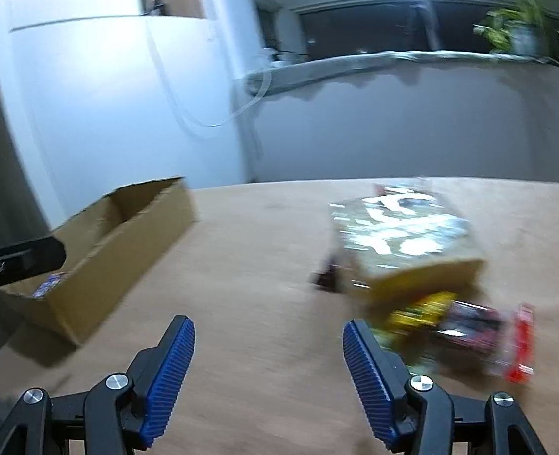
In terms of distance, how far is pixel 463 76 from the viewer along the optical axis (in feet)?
1.956

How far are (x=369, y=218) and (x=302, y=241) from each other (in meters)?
0.098

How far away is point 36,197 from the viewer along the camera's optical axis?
315mm

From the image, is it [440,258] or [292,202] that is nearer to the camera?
[440,258]

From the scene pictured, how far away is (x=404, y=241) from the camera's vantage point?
19.9 centimetres

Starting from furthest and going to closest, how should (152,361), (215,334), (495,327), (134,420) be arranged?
(215,334), (495,327), (152,361), (134,420)

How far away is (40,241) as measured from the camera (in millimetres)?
122

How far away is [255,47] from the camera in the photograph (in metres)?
0.934

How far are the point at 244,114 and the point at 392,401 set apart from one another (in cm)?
87.0

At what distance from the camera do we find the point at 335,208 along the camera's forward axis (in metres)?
0.239

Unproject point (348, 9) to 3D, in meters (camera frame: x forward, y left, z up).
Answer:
(1.189, -0.355, 1.090)

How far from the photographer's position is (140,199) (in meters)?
0.432

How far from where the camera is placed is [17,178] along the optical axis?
31.2cm

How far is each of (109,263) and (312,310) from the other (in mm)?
194

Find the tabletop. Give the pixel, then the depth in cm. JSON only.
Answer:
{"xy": [255, 427], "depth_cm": 13.9}

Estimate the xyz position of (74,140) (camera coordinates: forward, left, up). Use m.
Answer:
(0.376, 0.315, 0.141)

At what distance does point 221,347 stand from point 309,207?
219 mm

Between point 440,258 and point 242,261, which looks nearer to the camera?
point 440,258
